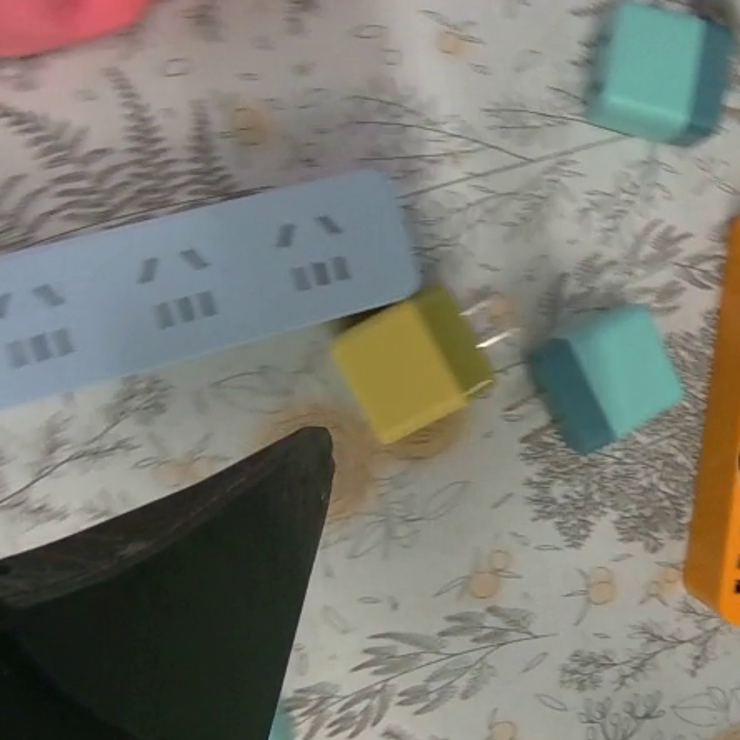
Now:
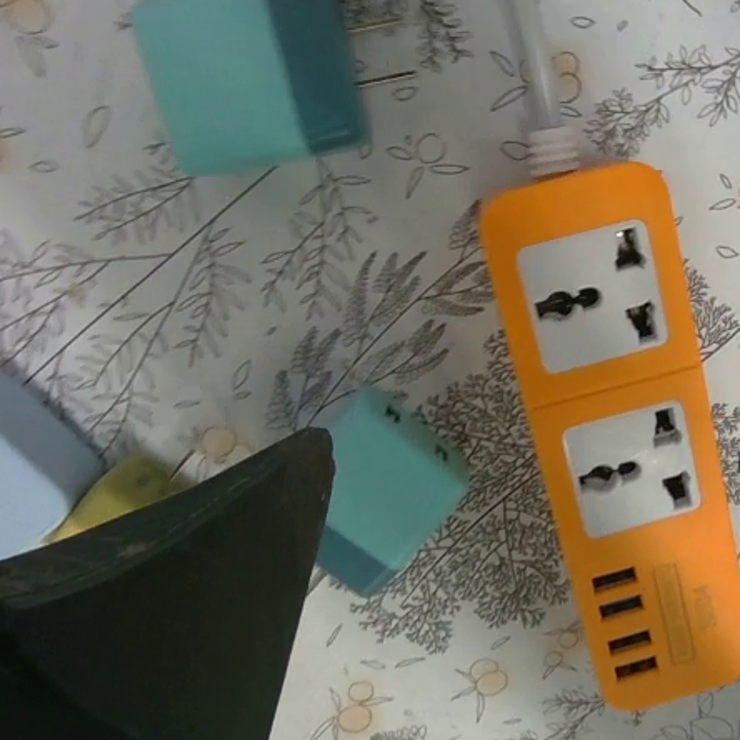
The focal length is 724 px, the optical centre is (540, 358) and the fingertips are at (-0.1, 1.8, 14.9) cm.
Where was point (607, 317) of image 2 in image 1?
out of view
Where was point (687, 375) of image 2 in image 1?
out of view
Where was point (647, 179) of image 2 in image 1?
out of view
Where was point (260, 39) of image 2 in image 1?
[690, 52]
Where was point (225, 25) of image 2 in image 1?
[672, 38]
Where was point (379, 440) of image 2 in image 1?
[647, 333]
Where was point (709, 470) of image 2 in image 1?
out of view
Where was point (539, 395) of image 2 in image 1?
out of view
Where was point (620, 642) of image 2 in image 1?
out of view
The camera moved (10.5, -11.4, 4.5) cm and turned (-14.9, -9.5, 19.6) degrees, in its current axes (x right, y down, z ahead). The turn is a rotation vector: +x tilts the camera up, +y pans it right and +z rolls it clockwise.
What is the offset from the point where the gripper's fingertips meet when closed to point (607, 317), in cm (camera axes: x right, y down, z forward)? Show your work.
Same point in image 1: out of view, so can't triangulate
Estimated depth ≈ 18.7 cm
Right of the camera = (x − centre x) × depth ÷ focal length = (607 − 540) × 18.7 ÷ 724 = 1.7 cm
Down from the camera = (y − centre y) × depth ÷ focal length = (317 − 358) × 18.7 ÷ 724 = -1.1 cm
Offset = (right, down, depth) − fingertips = (1.7, -1.1, 18.7) − (-0.1, 1.8, 14.9) = (1.8, -2.9, 3.8) cm
Between the fingers? no
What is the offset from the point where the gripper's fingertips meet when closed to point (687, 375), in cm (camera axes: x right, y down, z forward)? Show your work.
Same point in image 1: out of view, so can't triangulate
Estimated depth ≈ 19.2 cm
Right of the camera = (x − centre x) × depth ÷ focal length = (687 − 540) × 19.2 ÷ 724 = 3.9 cm
Down from the camera = (y − centre y) × depth ÷ focal length = (375 − 358) × 19.2 ÷ 724 = 0.5 cm
Offset = (right, down, depth) − fingertips = (3.9, 0.5, 19.2) − (-0.1, 1.8, 14.9) = (4.0, -1.3, 4.3) cm
Between the fingers? no
